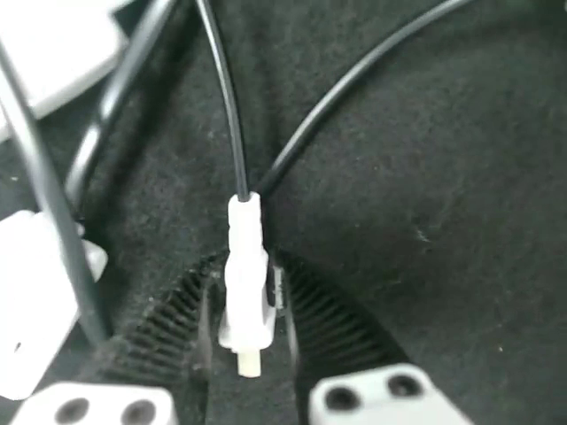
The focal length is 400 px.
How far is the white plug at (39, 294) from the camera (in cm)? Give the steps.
Actual span ≈ 4.8 cm
Edge pixels: (39, 212), (39, 381)
Span in pixels = 381 - 212 = 169 px
Depth = focal length * actual span / span in pixels = 400 * 4.8 / 169 = 11.4 cm
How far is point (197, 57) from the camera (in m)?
0.098
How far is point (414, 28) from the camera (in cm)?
9.5
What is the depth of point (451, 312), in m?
0.128
